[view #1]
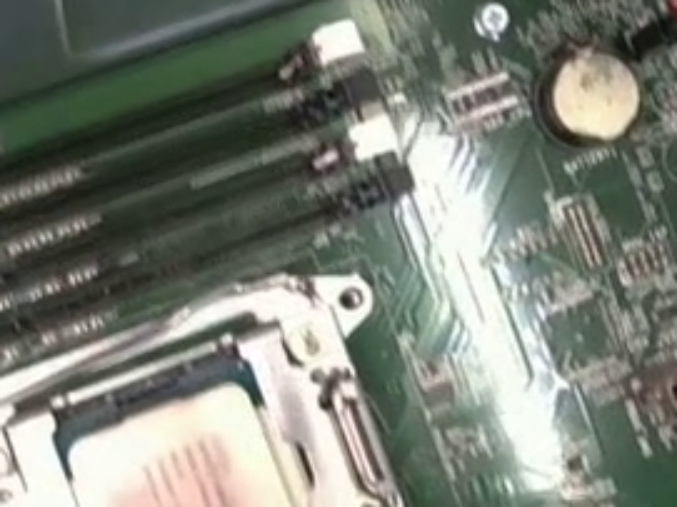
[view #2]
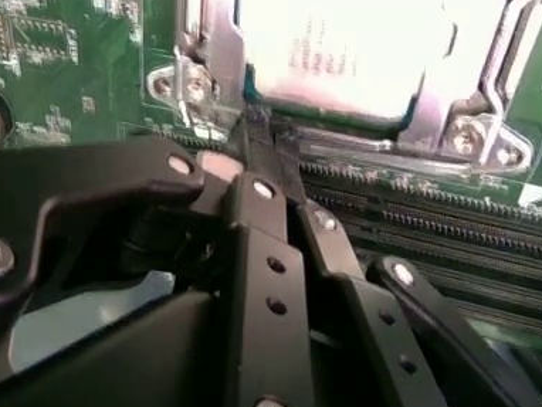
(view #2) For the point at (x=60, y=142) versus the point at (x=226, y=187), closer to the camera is the point at (x=226, y=187).
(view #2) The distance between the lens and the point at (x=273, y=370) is 7.0 centimetres.
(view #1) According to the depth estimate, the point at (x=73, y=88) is 20.4 centimetres from the camera.
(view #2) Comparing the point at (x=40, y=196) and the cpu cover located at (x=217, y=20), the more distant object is the cpu cover located at (x=217, y=20).
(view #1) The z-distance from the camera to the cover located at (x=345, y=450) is 20.5 centimetres.
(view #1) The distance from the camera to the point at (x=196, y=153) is 20.6 centimetres.
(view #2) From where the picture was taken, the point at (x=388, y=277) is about 11.7 centimetres away.
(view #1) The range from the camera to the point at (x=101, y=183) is 20.2 centimetres.
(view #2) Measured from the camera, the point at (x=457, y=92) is 13.5 centimetres away.
